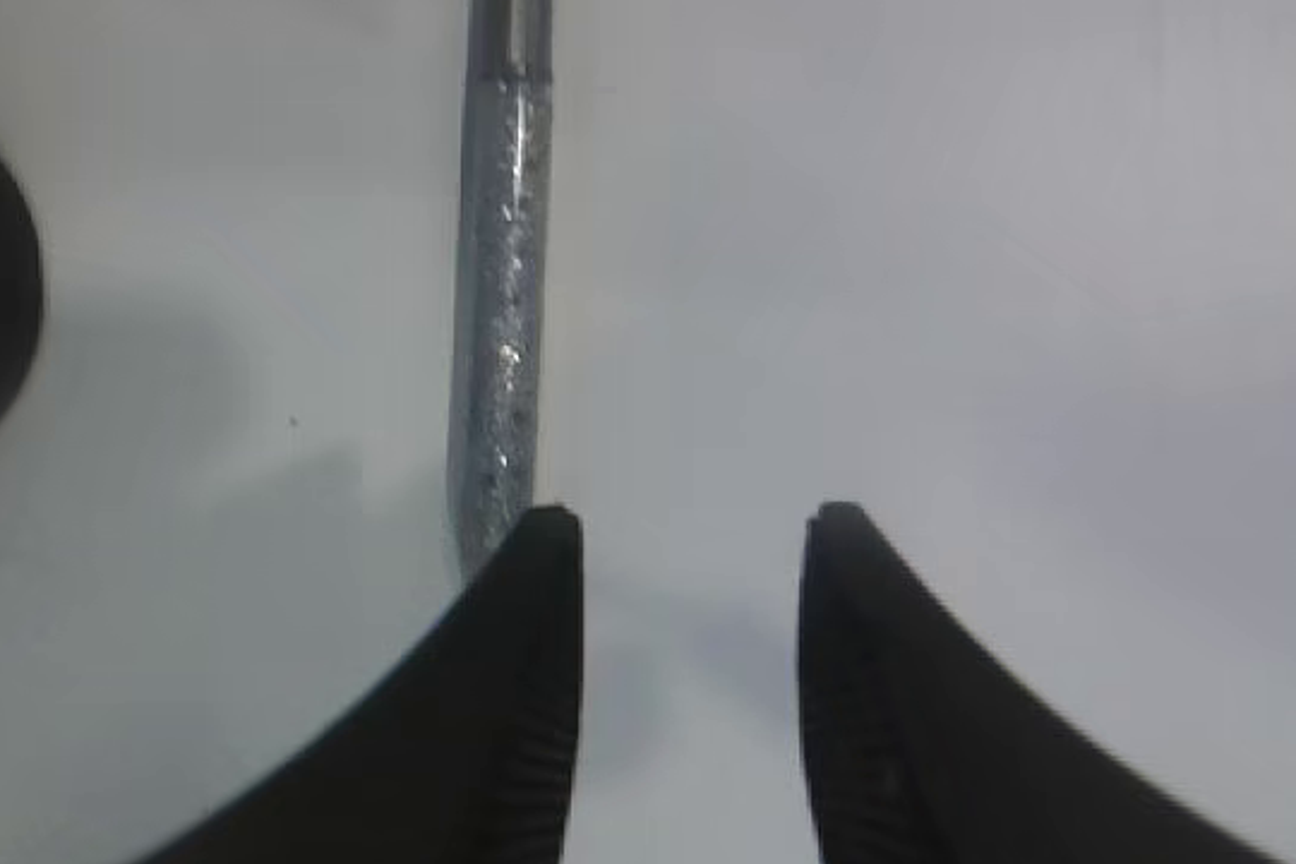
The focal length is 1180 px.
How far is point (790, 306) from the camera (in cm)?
22.4
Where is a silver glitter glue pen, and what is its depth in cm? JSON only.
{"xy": [507, 147], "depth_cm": 22.0}
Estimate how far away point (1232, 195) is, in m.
0.223
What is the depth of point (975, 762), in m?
0.075
